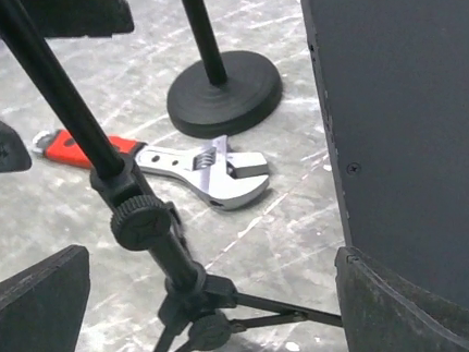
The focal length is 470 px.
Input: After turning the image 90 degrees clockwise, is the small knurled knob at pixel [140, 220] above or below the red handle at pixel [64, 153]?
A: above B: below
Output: B
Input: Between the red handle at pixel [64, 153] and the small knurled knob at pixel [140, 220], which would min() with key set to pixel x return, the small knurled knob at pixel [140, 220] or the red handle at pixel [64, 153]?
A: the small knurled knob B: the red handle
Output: B
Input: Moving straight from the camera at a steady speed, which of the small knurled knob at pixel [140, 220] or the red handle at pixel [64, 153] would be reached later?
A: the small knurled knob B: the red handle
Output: B
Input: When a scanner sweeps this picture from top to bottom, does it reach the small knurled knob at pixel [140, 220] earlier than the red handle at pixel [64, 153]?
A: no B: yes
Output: A
